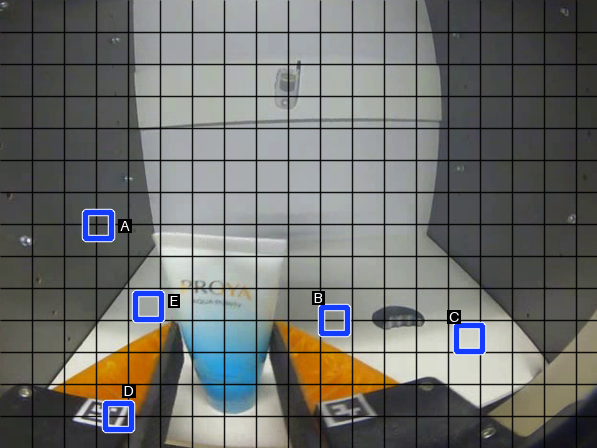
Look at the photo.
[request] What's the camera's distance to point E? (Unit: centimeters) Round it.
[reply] 24 cm.
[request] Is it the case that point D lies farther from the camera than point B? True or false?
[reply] False.
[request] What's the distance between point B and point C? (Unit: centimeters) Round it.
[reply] 11 cm.
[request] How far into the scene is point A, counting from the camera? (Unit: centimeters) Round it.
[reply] 22 cm.
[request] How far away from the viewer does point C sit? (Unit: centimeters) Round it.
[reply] 20 cm.
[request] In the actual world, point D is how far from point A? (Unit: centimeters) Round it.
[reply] 21 cm.
